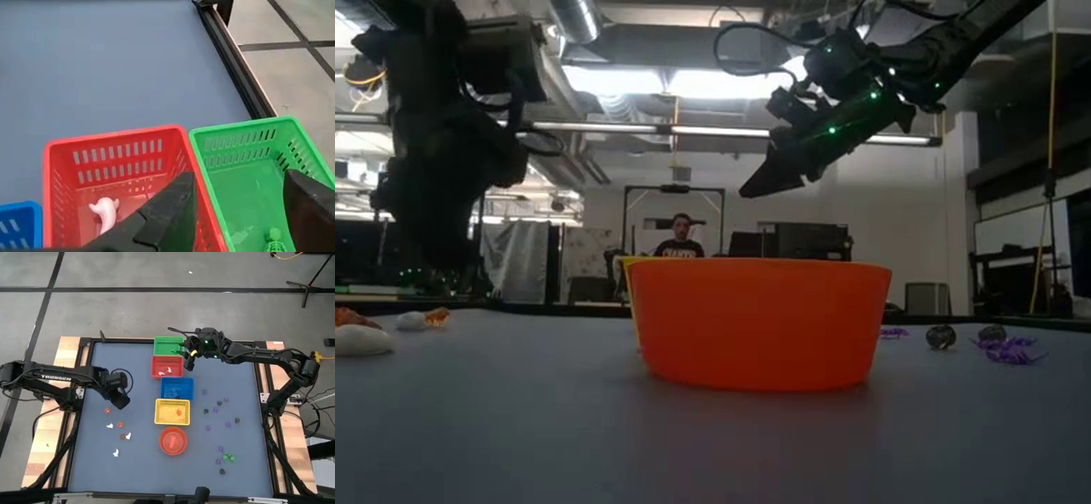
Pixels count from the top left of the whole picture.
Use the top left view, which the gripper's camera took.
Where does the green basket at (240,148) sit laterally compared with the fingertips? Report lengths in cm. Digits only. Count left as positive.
-2.1

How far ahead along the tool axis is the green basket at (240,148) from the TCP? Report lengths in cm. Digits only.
18.8

